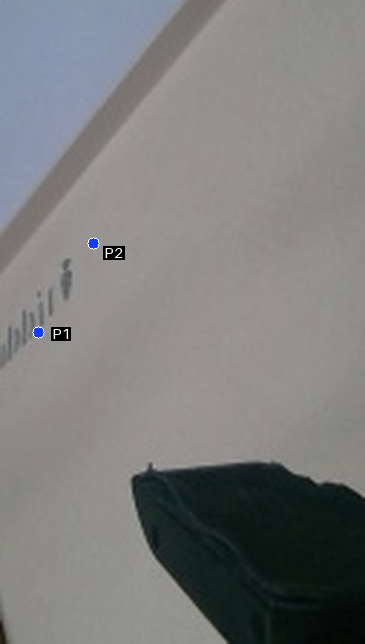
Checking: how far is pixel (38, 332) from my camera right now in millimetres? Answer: 291 millimeters
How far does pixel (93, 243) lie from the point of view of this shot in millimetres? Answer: 275 millimeters
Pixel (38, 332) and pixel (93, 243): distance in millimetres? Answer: 51 millimeters
